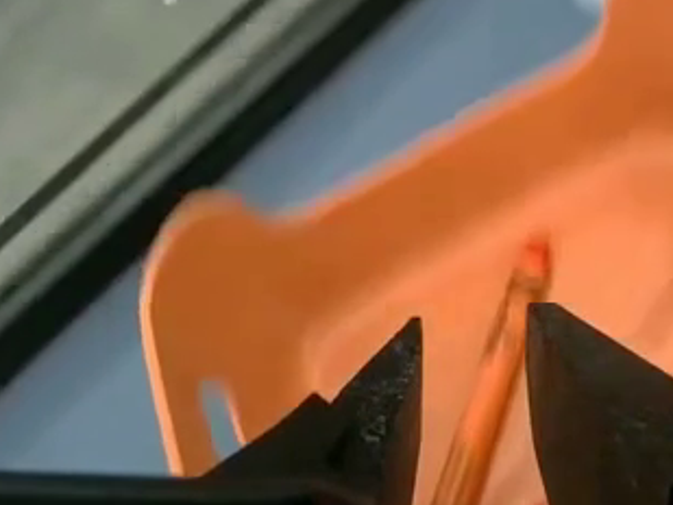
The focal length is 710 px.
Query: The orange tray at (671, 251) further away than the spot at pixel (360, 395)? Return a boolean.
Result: True
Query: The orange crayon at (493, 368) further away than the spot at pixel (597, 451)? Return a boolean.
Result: True
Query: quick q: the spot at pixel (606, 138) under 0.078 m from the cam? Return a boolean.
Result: False
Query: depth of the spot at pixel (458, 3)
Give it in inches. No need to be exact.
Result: About 10 in.
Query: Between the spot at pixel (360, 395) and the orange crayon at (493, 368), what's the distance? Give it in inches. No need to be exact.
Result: It comes to 4 in.
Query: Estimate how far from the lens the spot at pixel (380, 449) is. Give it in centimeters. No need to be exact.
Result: Somewhere near 6 cm.
